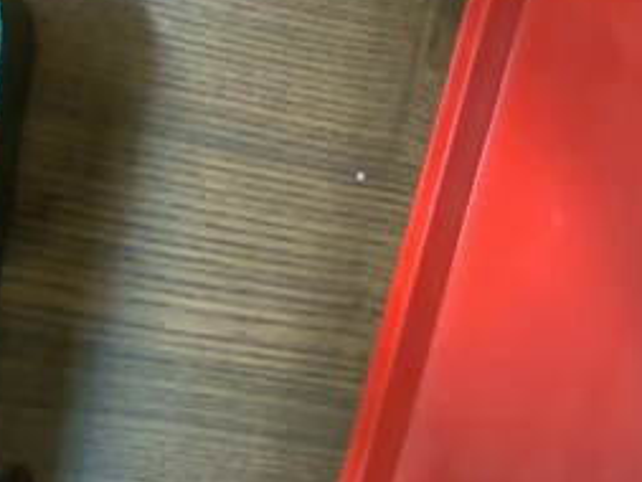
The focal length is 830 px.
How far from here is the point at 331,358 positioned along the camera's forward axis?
0.675 ft

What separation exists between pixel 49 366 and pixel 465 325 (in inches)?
3.89

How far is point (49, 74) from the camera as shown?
194mm

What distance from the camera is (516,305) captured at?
0.201m

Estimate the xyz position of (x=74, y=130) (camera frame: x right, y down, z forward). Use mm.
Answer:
(-55, -25, 196)

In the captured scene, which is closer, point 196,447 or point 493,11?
point 493,11

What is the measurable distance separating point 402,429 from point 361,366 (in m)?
0.019

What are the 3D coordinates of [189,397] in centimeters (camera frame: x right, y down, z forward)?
(-3.1, 3.8, 20.7)

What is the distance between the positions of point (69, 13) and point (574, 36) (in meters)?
0.116

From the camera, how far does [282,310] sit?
20.4 cm

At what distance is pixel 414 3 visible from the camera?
0.628ft

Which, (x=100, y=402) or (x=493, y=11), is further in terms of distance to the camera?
(x=100, y=402)

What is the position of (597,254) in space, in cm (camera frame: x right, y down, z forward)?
(6.9, 0.4, 19.9)

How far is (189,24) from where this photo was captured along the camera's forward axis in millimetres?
192

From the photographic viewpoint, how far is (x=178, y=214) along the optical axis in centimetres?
19.9

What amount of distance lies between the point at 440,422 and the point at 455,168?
6.4 centimetres

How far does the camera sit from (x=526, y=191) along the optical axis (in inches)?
7.71

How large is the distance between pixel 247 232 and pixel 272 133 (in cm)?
2.4

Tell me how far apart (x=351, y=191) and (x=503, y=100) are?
0.042m

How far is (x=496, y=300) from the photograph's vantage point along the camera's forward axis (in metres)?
0.201
